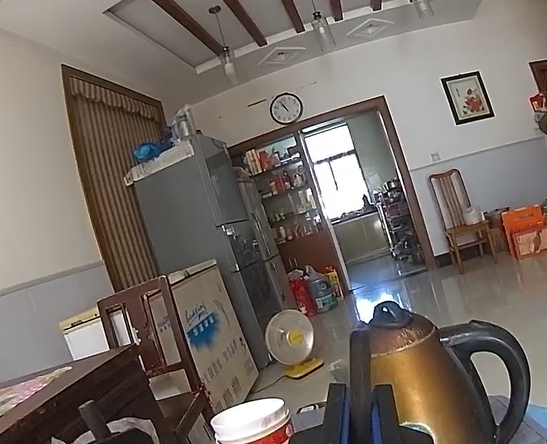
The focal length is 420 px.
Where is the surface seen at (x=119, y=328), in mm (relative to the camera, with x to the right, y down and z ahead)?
(-689, 439, 1710)

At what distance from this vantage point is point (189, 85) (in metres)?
4.351

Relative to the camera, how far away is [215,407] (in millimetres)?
1987

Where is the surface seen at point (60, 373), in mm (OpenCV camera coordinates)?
(-562, 353, 917)

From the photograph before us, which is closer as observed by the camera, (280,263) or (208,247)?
(208,247)

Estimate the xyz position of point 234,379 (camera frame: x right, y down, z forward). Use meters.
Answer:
(-0.253, 0.923, 2.370)

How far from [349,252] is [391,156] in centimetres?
126.4

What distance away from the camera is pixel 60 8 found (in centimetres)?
217.6

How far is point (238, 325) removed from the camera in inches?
108.28

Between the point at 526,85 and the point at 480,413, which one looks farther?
the point at 526,85

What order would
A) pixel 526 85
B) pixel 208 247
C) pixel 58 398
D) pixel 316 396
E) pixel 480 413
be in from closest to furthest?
pixel 480 413, pixel 58 398, pixel 316 396, pixel 208 247, pixel 526 85

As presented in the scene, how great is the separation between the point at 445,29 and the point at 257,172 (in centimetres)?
278.0

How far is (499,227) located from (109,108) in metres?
3.905

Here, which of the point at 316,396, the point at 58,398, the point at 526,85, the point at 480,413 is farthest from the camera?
the point at 526,85

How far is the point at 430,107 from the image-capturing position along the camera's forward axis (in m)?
4.355

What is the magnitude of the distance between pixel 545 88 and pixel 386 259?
2880 millimetres

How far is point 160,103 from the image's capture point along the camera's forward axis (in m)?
4.186

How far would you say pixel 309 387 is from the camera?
235.3 centimetres

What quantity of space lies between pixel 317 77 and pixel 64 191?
319.6cm

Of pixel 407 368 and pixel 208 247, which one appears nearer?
pixel 407 368

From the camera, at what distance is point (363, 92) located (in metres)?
4.519

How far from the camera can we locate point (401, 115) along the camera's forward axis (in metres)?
4.435

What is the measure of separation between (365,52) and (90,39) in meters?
3.028
